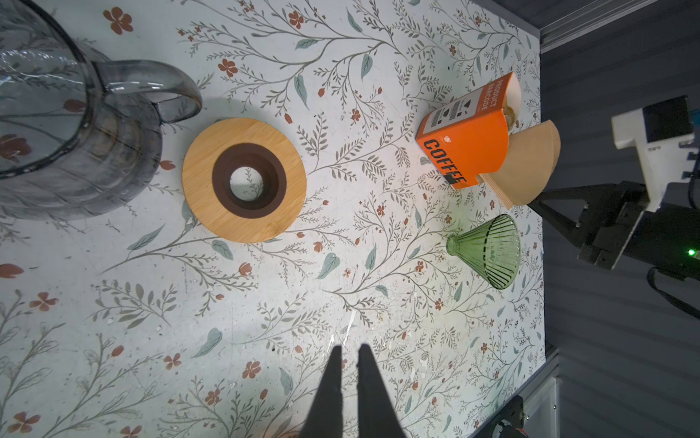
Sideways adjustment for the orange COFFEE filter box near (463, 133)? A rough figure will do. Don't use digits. right: fourteen centimetres
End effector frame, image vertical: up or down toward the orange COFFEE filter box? up
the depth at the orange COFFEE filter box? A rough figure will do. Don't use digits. thirty centimetres
